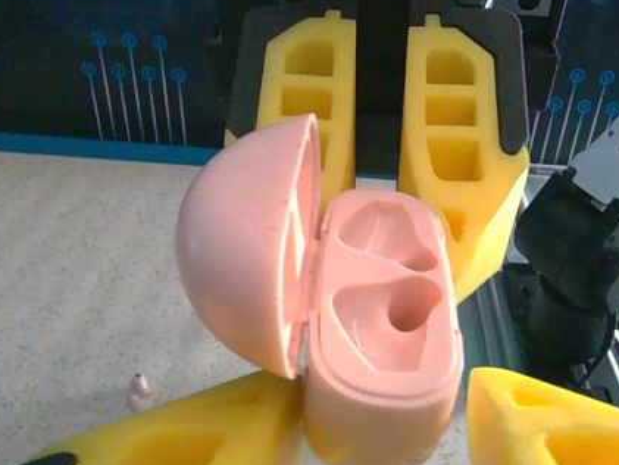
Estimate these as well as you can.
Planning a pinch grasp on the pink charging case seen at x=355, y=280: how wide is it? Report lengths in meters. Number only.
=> 0.047
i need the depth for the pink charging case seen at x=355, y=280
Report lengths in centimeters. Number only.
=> 8.4
